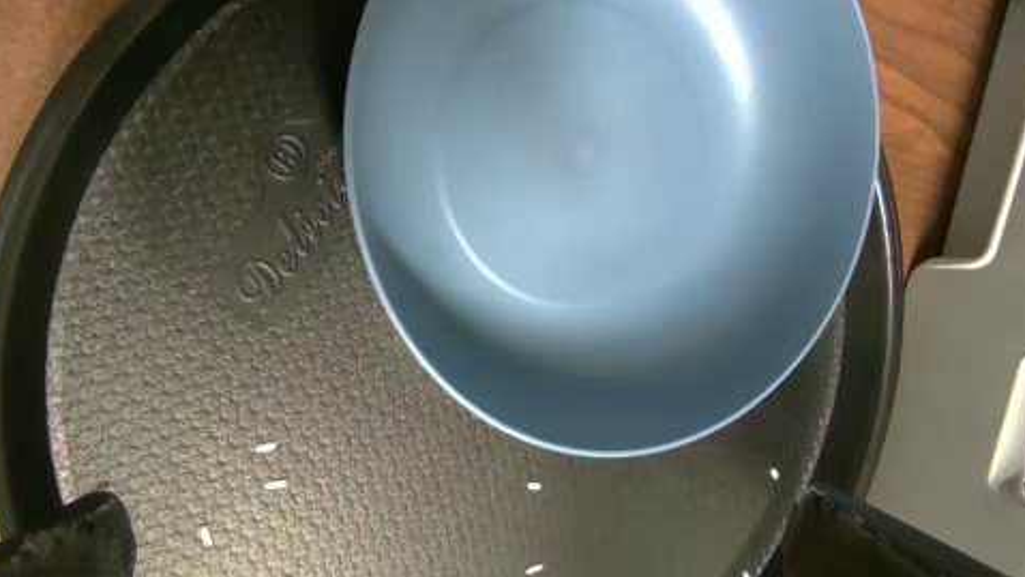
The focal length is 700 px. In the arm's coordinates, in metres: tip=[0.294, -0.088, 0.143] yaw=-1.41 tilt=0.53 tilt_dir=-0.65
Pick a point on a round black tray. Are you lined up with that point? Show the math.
Round black tray: at (16, 430)
Spot straight below the gripper: (282, 338)
Gap right in the picture ≈ -0.076 m
Gap up in the picture ≈ -0.020 m
Picture right, in the arm's axes = (cos(yaw), sin(yaw)) = (cos(-1.41), sin(-1.41)) = (0.160, -0.987)
Picture up, in the arm's axes = (-sin(yaw), cos(yaw)) = (0.987, 0.160)
Move = gap right × picture right + gap up × picture up = -0.076 × (0.160, -0.987) + (-0.020) × (0.987, 0.160) = (-0.032, 0.072) m
Target = tip + move = (0.294, -0.088) + (-0.032, 0.072) = (0.262, -0.016) m
Distance to move = √((-0.032)² + 0.072²) = 0.079 m
Lined up (within 0.02 m)? 0.079 ≥ 0.02, so no
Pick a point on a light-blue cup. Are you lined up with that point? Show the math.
Light-blue cup: at (612, 146)
Spot straight below the gripper: (282, 338)
Gap right in the picture ≈ 0.123 m
Gap up in the picture ≈ 0.068 m
Picture right, in the arm's axes = (cos(yaw), sin(yaw)) = (cos(-1.41), sin(-1.41)) = (0.160, -0.987)
Picture up, in the arm's axes = (-sin(yaw), cos(yaw)) = (0.987, 0.160)
Move = gap right × picture right + gap up × picture up = 0.123 × (0.160, -0.987) + 0.068 × (0.987, 0.160) = (0.087, -0.111) m
Target = tip + move = (0.294, -0.088) + (0.087, -0.111) = (0.381, -0.199) m
Distance to move = √(0.087² + (-0.111)²) = 0.141 m
Lined up (within 0.02 m)? 0.141 ≥ 0.02, so no
